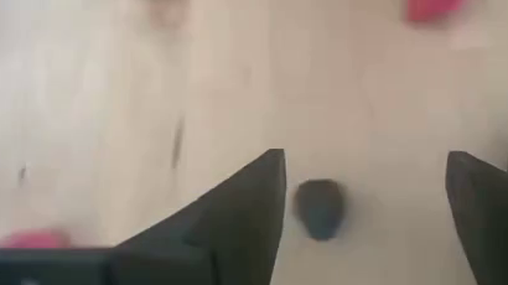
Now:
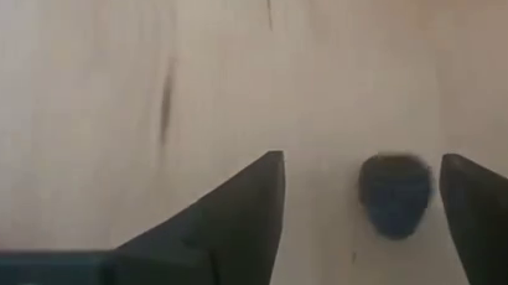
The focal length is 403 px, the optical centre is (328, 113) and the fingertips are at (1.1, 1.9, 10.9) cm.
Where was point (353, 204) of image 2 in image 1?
[289, 216]
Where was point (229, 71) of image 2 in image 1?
[219, 117]
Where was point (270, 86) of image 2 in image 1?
[245, 127]
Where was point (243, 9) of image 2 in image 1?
[230, 73]
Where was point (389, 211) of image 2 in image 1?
[314, 221]
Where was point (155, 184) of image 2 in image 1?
[168, 198]
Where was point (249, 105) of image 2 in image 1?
[231, 142]
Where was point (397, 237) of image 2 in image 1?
[321, 240]
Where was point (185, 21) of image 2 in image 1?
[191, 84]
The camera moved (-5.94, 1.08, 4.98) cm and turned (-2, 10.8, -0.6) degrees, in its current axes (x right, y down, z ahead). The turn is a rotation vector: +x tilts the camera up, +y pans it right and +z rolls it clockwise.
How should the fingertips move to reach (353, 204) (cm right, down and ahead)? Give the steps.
Same point in image 1: (289, 216)
Lens distortion: small
With the camera's turn undone = (289, 216) rotated by (2, -10.8, 0.6) degrees = (210, 204)
Disparity in x = 210 − 353 = -143 px
Pixels from centre = 210 − 328 = -118 px
Depth = (focal length × move right − pixels from centre × move ahead) ÷ disparity = (403 × (-5.94) − (-118) × 4.98) ÷ (-143) = (-2393.82 − (-587.64)) ÷ (-143) = -1806.18 ÷ (-143) = 12.6 cm
Right of the camera = (x − centre x) × depth ÷ focal length = (353 − 328) × 12.6 ÷ 403 = 0.8 cm
Down from the camera = (y − centre y) × depth ÷ focal length = (204 − 113) × 12.6 ÷ 403 = 2.8 cm
Offset = (right, down, depth) − fingertips = (0.8, 2.8, 12.6) − (1.1, 1.9, 10.9) = (-0.3, 0.9, 1.7) cm
Would the fingertips close on that exact spot? maybe
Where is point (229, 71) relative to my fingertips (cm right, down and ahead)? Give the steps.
Same point in image 1: (219, 117)
Lens distortion: small
With the camera's turn undone = (219, 117) rotated by (2, -10.8, 0.6) degrees = (132, 101)
Disparity in x = 132 − 229 = -97 px
Pixels from centre = 132 − 328 = -196 px
Depth = (focal length × move right − pixels from centre × move ahead) ÷ disparity = (403 × (-5.94) − (-196) × 4.98) ÷ (-97) = (-2393.82 − (-976.08)) ÷ (-97) = -1417.74 ÷ (-97) = 14.6 cm
Right of the camera = (x − centre x) × depth ÷ focal length = (229 − 328) × 14.6 ÷ 403 = -3.6 cm
Down from the camera = (y − centre y) × depth ÷ focal length = (71 − 113) × 14.6 ÷ 403 = -1.5 cm
Offset = (right, down, depth) − fingertips = (-3.6, -1.5, 14.6) − (1.1, 1.9, 10.9) = (-4.7, -3.4, 3.7) cm
Would the fingertips close on that exact spot? no
